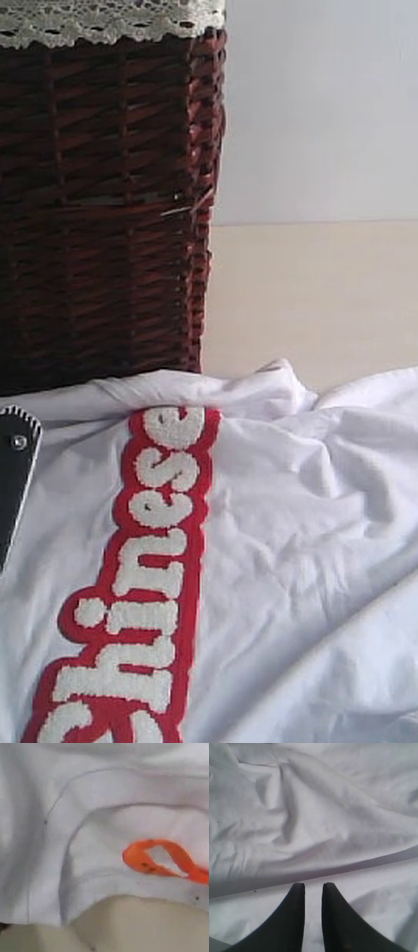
### How far is the collar located at (159, 807) from where the picture was taken? Roughly is fine. Spell it out.
two hundred one millimetres

### Figure out whether point (192, 848) or point (79, 924) is nearer the camera.
point (192, 848)

### I'm wondering how far point (161, 934) is from point (68, 932). Roughly is fine. Spell it out.
eighty millimetres

### How far would I have to move to get from the little orange tag located at (168, 859) to point (79, 924) in a straight line? Roughly is fine. Spell it out.
one hundred five millimetres

### Give me the depth of the little orange tag located at (168, 859). Roughly is fine. Spell it out.
two hundred ten millimetres

### Between point (160, 902) and point (191, 836), which is at greater depth?
point (160, 902)

### What is the distance between the camera and point (161, 934)? Roughly is fine. Spell it out.
two hundred fifty-one millimetres

